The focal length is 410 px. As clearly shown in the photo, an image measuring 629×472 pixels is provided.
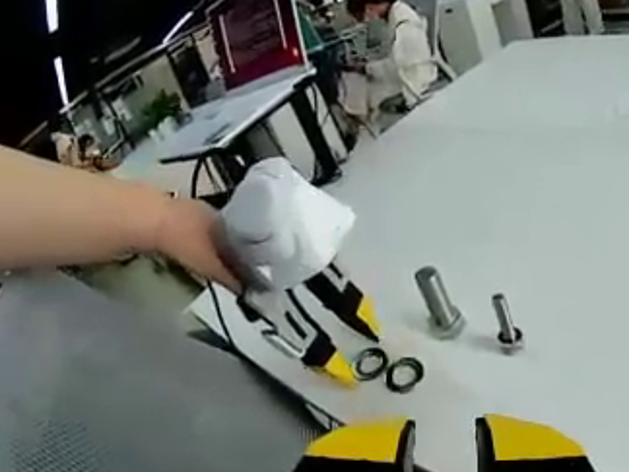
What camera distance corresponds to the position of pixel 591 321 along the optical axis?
26.8cm

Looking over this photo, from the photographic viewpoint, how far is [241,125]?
0.677 metres

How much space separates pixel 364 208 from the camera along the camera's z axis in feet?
1.970

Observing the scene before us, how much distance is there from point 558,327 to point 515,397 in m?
0.073

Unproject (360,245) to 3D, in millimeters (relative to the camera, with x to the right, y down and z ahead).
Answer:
(58, 12, 523)

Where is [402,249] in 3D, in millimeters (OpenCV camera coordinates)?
(104, 16, 474)

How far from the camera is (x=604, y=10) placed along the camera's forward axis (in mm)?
3578

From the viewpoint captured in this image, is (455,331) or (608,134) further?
(608,134)

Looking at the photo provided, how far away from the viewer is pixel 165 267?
2999 mm

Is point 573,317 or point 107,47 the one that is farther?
point 107,47

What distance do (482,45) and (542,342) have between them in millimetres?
3666

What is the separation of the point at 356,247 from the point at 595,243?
291 millimetres

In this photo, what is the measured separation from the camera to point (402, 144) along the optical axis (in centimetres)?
73.4

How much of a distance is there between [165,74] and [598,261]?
5824 millimetres

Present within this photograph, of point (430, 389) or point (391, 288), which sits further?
point (391, 288)

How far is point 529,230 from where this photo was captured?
391 millimetres

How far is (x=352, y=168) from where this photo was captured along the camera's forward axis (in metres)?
0.749

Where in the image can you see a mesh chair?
(68, 457)
